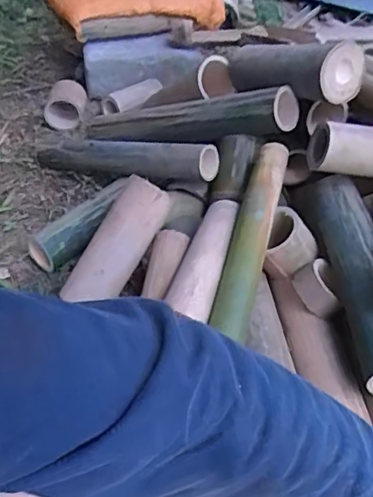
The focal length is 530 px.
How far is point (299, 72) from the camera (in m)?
0.658
